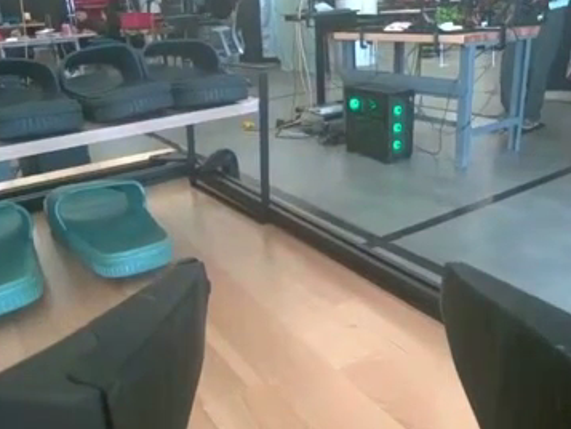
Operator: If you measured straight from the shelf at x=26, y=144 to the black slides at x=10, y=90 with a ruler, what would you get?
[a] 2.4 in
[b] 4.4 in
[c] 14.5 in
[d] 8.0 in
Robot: [b] 4.4 in
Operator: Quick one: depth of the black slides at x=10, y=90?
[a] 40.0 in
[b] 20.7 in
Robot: [b] 20.7 in
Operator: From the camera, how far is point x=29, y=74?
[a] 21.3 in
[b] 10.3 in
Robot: [a] 21.3 in
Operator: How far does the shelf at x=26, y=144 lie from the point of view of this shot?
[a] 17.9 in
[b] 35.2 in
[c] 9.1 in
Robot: [a] 17.9 in
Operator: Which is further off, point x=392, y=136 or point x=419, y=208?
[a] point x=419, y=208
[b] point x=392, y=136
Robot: [b] point x=392, y=136
